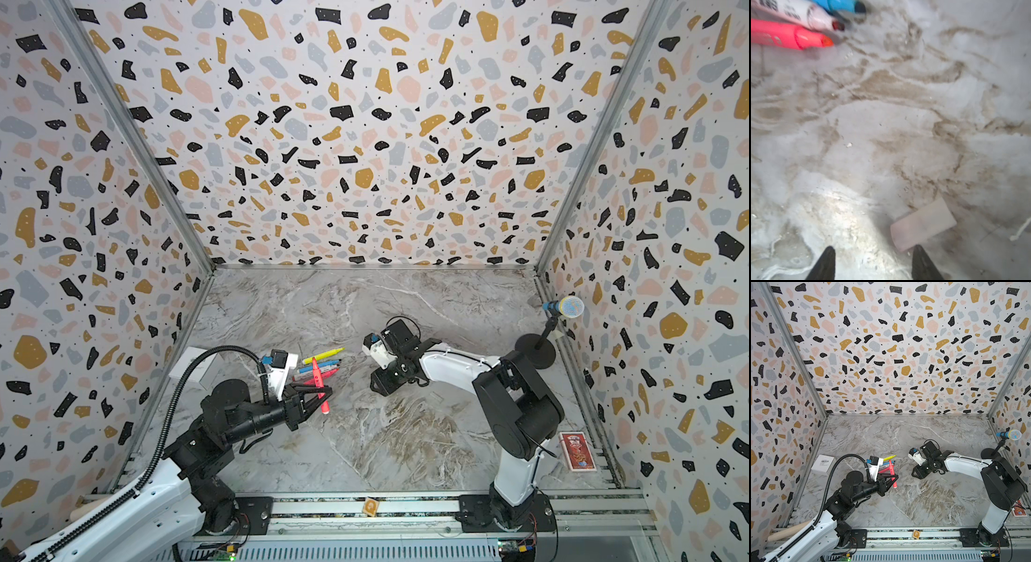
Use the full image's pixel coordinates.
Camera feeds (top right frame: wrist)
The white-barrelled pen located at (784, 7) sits 159 mm from the gripper's fingertips.
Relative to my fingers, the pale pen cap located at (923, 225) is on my right.
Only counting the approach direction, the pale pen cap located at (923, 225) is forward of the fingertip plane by 21 mm.
